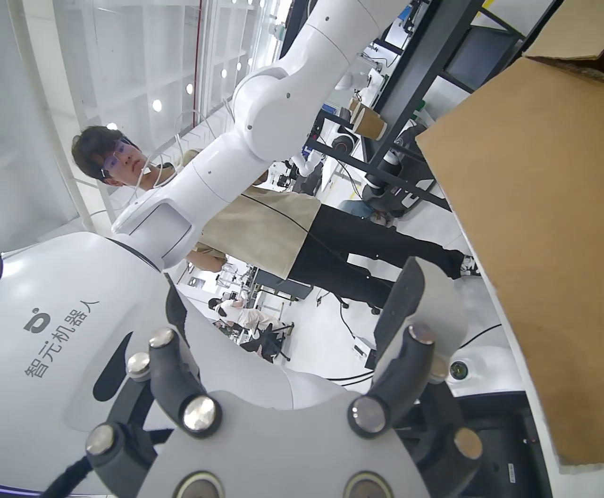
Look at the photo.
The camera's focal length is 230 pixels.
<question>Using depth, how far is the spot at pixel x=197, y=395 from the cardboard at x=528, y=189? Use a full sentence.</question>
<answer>The 3D distance between the spot at pixel x=197, y=395 and the cardboard at x=528, y=189 comes to 19.4 cm.</answer>
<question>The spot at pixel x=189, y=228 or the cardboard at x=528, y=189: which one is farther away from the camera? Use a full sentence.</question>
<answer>Looking at the spot at pixel x=189, y=228 and the cardboard at x=528, y=189, the one further back is the spot at pixel x=189, y=228.</answer>
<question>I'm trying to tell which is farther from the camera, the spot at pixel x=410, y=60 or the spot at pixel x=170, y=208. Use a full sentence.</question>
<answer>Given the spot at pixel x=410, y=60 and the spot at pixel x=170, y=208, the farther one from the lens is the spot at pixel x=410, y=60.</answer>
